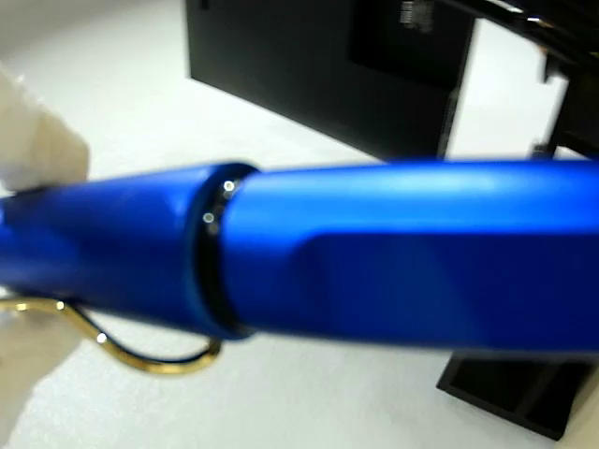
Q1. How big is the depth gap between the surface at <496, 85> and the surface at <310, 26>? Tell me briefly.
A1. The surface at <496, 85> is 0.40 m farther back.

Q2. Estimate the camera's range to the surface at <444, 384>. Tell me briefly.
A2. The camera is 0.46 m from the surface at <444, 384>.

Q3. For this image, determine the depth of the surface at <255, 370>. Tell me briefly.
A3. 0.47 m.

Q4. Tell me if the surface at <385, 418> is beyond 0.89 m from the camera. (yes/no)
A4. no

